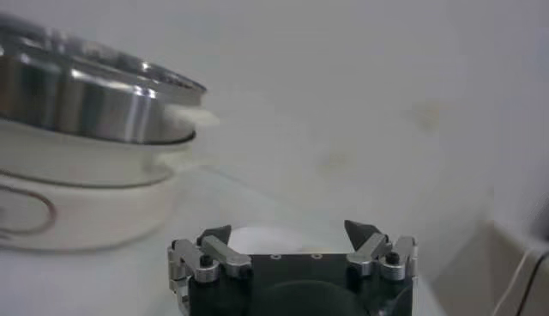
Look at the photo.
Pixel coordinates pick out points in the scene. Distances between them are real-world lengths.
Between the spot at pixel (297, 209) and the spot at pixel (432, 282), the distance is 36.6 cm.
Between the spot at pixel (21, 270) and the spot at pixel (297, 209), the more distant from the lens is the spot at pixel (297, 209).
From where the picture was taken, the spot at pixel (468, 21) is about 56.3 cm away.
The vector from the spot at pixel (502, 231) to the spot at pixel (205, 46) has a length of 80.2 cm.
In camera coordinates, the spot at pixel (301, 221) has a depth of 69.8 cm.
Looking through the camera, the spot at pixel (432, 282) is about 66.8 cm away.
